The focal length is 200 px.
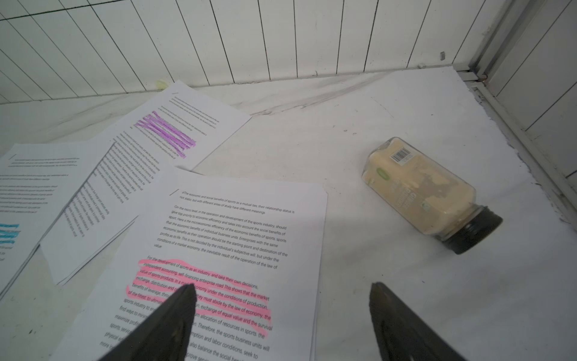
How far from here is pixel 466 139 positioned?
0.833ft

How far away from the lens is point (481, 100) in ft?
1.010

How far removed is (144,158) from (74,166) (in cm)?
11.7

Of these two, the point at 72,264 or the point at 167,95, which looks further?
the point at 167,95

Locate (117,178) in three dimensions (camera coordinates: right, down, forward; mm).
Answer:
(-233, -2, 290)

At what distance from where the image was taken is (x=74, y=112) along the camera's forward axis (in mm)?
417

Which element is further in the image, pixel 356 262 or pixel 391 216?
pixel 391 216

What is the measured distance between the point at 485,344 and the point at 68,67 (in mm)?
753

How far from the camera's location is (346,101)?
328 millimetres

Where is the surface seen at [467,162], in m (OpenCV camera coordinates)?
(0.220, -0.020, 0.236)

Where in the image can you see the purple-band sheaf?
(174,131)

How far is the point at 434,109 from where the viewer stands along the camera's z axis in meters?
0.289

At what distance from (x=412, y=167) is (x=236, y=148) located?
0.721 ft

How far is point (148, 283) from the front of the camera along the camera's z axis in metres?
0.201

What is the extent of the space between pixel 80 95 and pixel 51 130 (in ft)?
0.499

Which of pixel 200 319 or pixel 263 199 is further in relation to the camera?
pixel 263 199

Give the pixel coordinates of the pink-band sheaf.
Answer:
(225, 243)

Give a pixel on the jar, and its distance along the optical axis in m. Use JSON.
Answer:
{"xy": [428, 191], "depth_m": 0.174}

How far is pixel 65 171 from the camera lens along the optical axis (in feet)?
1.028

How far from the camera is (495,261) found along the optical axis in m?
0.175
